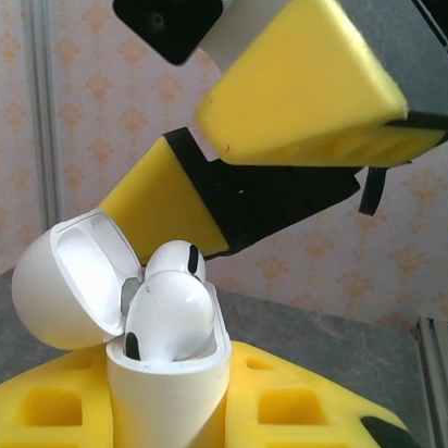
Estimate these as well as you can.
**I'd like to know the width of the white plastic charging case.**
2.0 centimetres.

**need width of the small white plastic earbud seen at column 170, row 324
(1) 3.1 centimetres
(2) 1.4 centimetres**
(2) 1.4 centimetres

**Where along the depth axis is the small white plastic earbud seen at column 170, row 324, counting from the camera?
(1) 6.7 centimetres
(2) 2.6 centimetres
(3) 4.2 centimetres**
(1) 6.7 centimetres

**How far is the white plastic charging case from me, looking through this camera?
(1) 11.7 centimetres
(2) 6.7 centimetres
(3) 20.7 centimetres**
(2) 6.7 centimetres

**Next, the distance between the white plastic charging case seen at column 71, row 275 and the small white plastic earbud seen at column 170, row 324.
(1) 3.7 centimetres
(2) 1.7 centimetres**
(2) 1.7 centimetres

